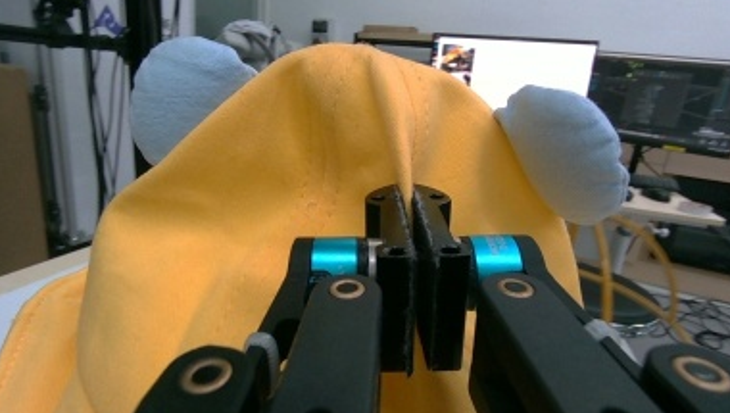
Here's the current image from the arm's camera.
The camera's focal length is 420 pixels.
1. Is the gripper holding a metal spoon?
No, it's pinching fabric
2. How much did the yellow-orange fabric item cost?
Can't tell from the photo
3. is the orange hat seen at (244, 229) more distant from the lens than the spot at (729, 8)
No.
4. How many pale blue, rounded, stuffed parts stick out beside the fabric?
Two
